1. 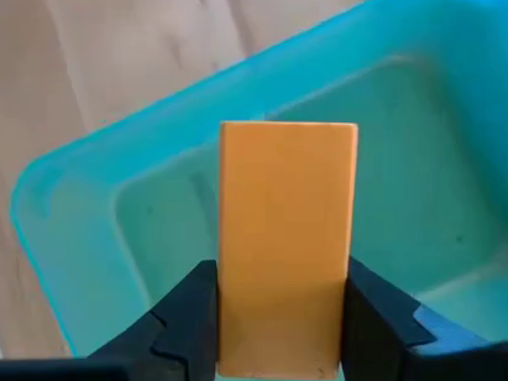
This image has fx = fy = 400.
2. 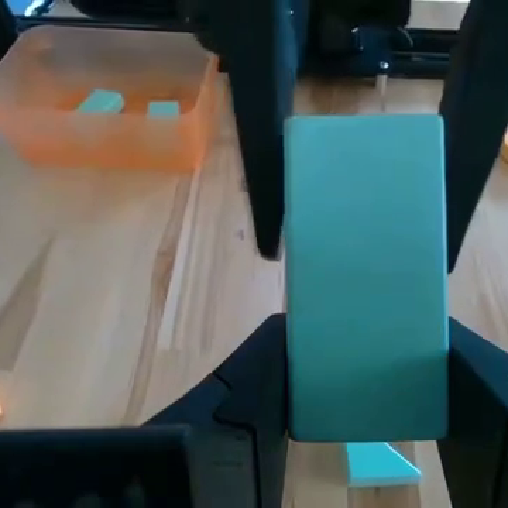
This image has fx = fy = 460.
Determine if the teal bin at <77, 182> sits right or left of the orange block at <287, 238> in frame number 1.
left
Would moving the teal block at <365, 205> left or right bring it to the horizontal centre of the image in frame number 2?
left
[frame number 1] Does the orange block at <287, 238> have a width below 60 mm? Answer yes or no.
yes
